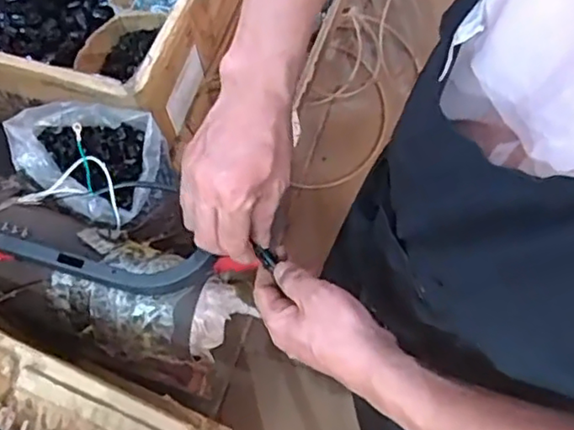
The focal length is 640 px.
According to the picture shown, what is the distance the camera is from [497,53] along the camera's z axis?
338mm

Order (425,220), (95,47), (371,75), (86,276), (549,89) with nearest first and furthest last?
(549,89)
(425,220)
(86,276)
(95,47)
(371,75)

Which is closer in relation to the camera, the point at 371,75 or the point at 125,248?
the point at 125,248

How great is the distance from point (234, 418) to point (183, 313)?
2.535ft

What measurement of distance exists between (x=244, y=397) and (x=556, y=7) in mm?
1150

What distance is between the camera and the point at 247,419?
1316 mm

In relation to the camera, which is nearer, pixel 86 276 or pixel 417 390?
pixel 417 390

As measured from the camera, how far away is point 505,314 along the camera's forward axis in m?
0.40

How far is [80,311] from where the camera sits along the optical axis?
626mm

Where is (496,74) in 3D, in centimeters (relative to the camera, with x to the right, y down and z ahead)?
(11.2, -7.5, 34.4)

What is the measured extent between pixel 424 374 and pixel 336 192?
3.511ft

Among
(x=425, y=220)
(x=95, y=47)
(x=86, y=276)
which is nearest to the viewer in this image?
(x=425, y=220)

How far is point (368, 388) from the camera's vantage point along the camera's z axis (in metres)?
0.50

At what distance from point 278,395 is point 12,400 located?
2.866 feet

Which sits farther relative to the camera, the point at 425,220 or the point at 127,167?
the point at 127,167

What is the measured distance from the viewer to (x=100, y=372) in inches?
29.73

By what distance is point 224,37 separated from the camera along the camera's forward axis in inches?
35.46

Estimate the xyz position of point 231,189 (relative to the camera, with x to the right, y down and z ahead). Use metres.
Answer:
(-0.044, -0.020, 0.496)

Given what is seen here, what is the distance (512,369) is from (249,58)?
30.3cm

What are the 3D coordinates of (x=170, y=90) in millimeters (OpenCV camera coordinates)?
(-141, -151, 770)

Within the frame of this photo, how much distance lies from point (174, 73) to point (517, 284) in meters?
0.53

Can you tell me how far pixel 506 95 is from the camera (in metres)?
0.34

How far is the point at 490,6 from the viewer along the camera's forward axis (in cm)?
33.4
